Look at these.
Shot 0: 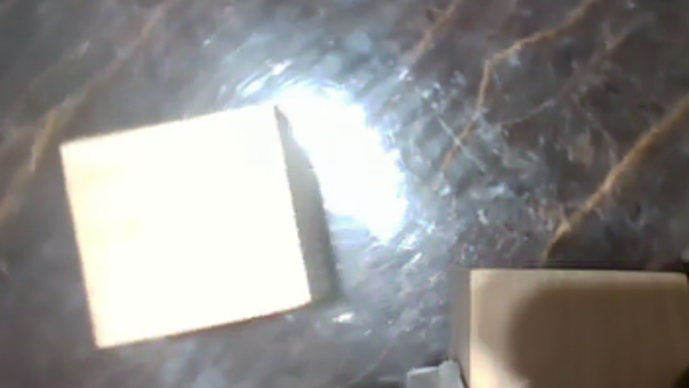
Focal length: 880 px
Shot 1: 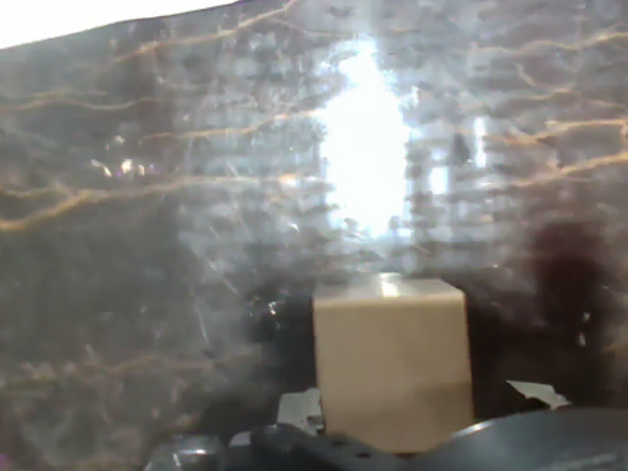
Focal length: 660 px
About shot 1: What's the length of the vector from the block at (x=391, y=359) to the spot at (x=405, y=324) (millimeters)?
10 mm
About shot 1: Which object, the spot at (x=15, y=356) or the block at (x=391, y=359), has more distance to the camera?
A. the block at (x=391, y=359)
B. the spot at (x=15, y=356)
B. the spot at (x=15, y=356)
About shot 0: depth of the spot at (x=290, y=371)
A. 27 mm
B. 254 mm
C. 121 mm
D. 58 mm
B. 254 mm
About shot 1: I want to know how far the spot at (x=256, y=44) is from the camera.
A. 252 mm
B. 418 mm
A. 252 mm
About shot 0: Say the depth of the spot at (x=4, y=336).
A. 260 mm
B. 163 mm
A. 260 mm
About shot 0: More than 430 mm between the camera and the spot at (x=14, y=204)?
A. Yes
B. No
B. No
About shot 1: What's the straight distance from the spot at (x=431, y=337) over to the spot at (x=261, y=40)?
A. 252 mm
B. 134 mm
B. 134 mm
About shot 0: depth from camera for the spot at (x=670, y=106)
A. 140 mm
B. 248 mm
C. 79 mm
B. 248 mm
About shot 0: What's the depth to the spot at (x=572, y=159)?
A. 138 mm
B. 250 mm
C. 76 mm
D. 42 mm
B. 250 mm
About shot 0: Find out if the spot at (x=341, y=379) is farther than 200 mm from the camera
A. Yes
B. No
A. Yes
